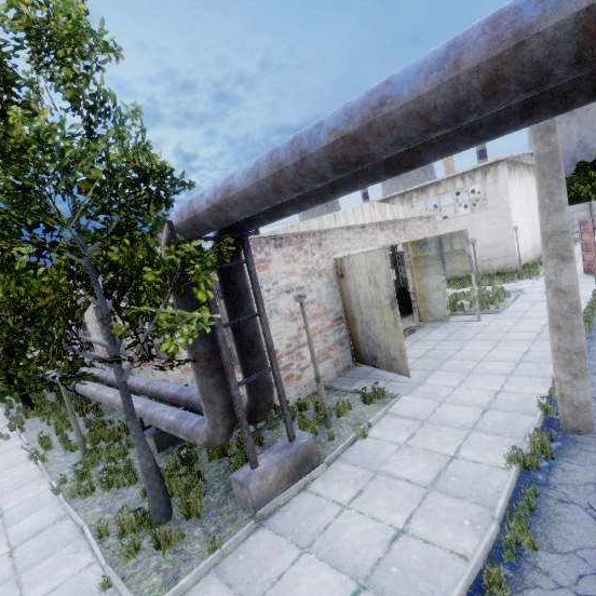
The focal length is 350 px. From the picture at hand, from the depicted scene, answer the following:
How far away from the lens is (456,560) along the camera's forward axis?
4.17 meters

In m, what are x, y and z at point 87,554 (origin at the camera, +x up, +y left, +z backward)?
(-4.43, 3.61, -5.73)

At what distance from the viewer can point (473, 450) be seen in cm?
625

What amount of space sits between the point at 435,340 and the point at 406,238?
5143 millimetres

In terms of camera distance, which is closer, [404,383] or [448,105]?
[448,105]

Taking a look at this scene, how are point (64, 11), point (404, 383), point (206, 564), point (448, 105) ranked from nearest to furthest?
point (448, 105) < point (206, 564) < point (64, 11) < point (404, 383)

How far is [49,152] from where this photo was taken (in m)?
5.05

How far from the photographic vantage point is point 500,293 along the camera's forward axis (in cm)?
1786

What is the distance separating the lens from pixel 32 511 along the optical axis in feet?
24.6

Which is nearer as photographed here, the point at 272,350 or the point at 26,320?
the point at 26,320

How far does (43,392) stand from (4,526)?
1565cm

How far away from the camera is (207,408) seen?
20.6 ft

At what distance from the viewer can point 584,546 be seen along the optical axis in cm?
399

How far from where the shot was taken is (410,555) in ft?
14.4

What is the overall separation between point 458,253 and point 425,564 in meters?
12.5

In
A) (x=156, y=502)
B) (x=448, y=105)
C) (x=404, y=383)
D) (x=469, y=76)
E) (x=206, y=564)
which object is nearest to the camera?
(x=469, y=76)

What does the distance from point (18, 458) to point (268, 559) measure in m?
10.5

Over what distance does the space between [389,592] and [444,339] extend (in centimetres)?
1062

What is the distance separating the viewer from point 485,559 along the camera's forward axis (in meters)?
4.10

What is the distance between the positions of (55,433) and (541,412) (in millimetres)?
14660

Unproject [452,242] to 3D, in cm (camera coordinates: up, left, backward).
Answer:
(227, -645, -1447)

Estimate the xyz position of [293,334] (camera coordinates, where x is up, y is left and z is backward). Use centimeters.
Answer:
(-113, 14, -1052)

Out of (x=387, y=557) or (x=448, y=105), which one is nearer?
(x=448, y=105)
